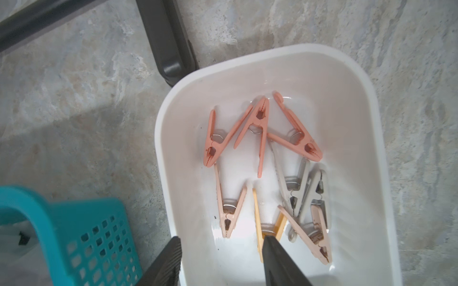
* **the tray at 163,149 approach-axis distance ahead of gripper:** 57 millimeters
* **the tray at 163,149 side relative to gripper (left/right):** left
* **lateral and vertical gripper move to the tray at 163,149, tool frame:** left: 50 millimeters; up: 30 millimeters
